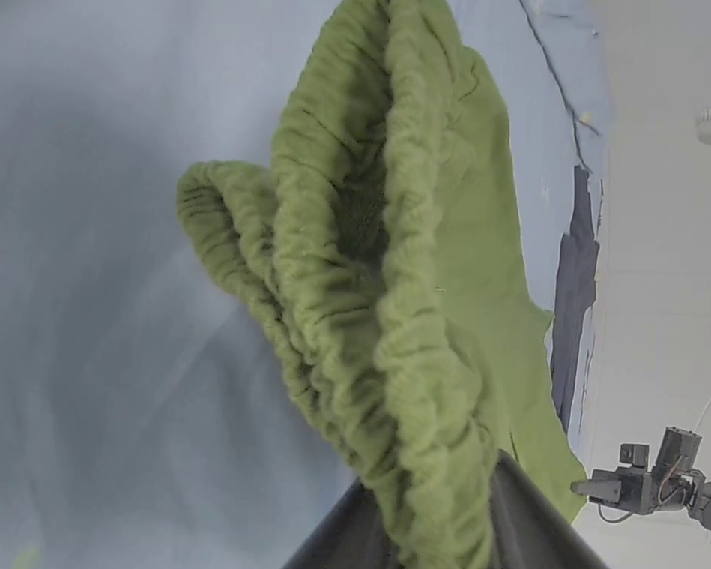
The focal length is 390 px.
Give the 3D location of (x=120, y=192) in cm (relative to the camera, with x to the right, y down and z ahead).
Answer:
(-7.1, -2.6, 10.9)

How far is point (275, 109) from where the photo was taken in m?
0.149

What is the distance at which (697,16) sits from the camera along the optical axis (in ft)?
3.352

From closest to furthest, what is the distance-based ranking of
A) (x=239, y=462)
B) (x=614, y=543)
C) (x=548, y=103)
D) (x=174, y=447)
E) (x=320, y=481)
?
(x=174, y=447)
(x=239, y=462)
(x=320, y=481)
(x=548, y=103)
(x=614, y=543)

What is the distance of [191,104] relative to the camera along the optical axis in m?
0.122

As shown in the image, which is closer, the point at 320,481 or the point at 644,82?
the point at 320,481

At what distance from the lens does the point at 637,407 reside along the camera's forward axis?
904mm

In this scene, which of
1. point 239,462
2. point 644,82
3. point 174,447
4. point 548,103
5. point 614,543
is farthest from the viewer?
point 644,82

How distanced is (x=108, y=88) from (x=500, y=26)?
409mm

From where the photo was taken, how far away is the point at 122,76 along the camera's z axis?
10.3 cm

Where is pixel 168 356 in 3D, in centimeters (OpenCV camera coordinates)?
(-6.2, 2.4, 12.4)

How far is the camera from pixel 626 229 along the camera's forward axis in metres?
1.056

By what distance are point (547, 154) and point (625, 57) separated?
4.375 ft

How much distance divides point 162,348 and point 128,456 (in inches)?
1.42

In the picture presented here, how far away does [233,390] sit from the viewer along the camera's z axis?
0.472 ft

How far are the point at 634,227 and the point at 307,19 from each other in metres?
1.279

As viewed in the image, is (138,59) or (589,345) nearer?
(138,59)

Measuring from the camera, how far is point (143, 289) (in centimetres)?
11.7

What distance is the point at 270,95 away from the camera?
147mm

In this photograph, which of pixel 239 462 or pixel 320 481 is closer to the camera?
pixel 239 462

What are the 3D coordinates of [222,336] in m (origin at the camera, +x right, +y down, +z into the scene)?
(-0.048, 0.019, 0.140)

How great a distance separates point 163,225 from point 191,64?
55 millimetres

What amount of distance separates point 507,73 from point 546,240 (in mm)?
260
